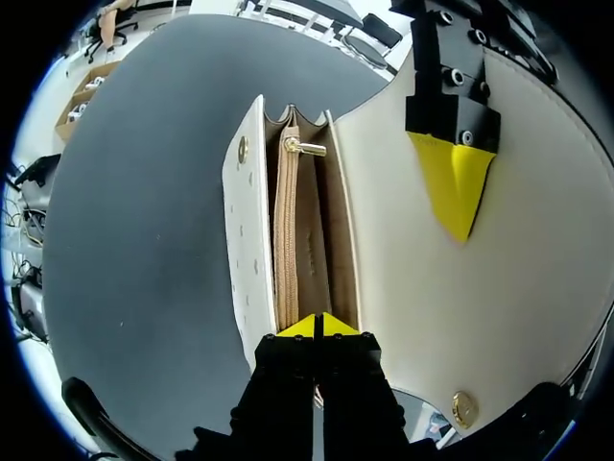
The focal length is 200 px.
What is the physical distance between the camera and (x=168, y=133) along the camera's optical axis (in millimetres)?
165

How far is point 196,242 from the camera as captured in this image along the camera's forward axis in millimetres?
175

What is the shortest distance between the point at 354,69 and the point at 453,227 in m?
0.533

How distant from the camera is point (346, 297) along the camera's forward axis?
0.129 metres

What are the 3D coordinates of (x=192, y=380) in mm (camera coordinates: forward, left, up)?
(143, 132, -148)

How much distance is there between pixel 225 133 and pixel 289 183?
169 mm

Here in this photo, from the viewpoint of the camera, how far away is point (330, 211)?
131 mm

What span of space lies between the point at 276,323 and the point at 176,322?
13.3 centimetres

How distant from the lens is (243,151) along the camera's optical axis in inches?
4.76

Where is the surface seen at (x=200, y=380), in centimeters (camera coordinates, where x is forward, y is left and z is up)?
(14.8, 12.3, -14.9)

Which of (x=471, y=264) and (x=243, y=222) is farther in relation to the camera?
(x=243, y=222)

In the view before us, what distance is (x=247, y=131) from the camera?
0.370 feet

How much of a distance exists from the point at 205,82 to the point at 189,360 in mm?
352

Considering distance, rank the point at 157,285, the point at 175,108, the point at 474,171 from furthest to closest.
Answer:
the point at 175,108 > the point at 157,285 > the point at 474,171

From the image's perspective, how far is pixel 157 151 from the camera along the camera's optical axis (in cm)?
15.8

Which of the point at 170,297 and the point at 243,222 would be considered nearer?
the point at 243,222

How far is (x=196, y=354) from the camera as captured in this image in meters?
0.153

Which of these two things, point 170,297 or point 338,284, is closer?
point 338,284

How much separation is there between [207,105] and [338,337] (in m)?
0.289

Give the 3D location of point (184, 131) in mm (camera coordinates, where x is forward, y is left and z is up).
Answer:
(176, 158, 127)

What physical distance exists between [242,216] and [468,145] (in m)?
0.130

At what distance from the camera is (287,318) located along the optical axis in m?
0.104

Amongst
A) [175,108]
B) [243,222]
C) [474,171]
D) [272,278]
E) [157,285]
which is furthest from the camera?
[175,108]
